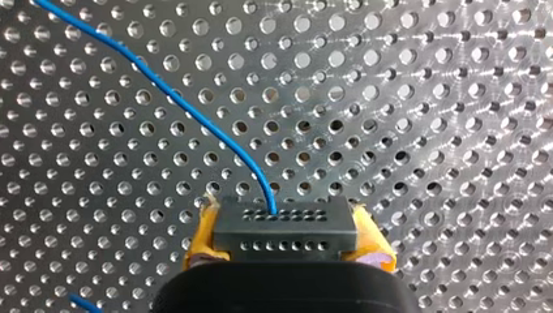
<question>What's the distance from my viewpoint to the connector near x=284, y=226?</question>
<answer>0.111m</answer>
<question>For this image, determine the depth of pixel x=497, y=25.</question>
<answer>0.219m</answer>
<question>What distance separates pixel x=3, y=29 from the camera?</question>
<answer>0.244m</answer>
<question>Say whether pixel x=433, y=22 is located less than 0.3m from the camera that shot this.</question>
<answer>yep</answer>
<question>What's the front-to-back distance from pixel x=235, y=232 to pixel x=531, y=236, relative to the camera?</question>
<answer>0.139m</answer>
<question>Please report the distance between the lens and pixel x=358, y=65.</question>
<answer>0.231m</answer>
